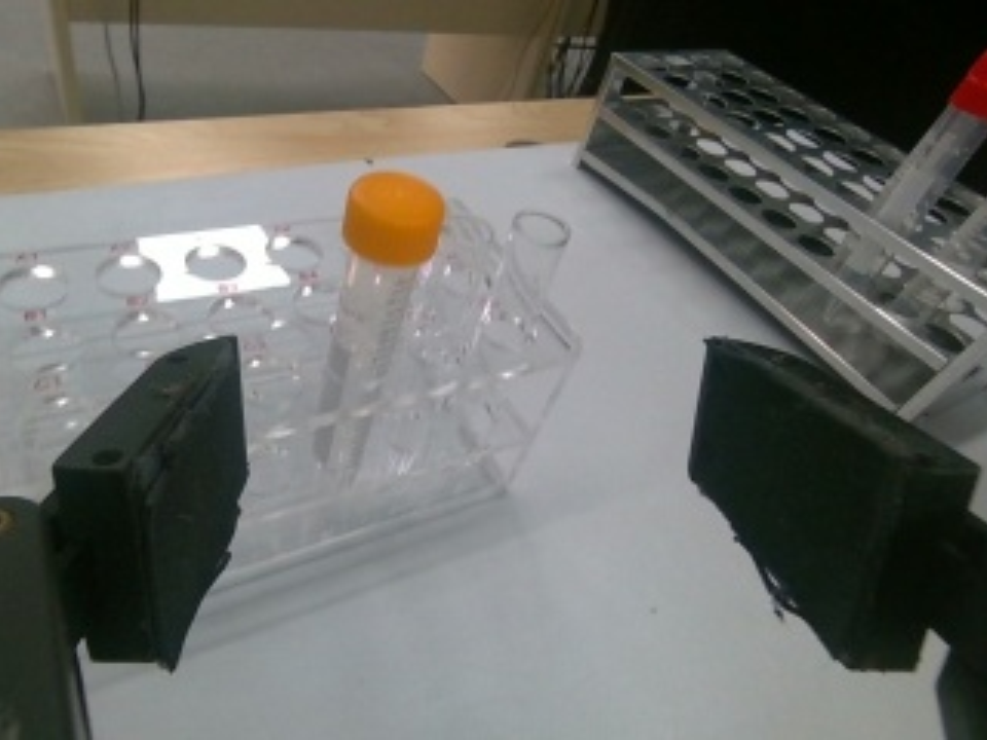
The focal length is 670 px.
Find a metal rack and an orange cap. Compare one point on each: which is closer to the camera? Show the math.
Metal rack: at (766, 208), depth ≈ 34.7 cm
Orange cap: at (393, 217), depth ≈ 13.5 cm
Comparison: 13.5 < 34.7
Closer: orange cap
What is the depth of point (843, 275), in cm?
31.3
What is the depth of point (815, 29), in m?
1.076
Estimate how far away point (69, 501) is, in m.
0.065
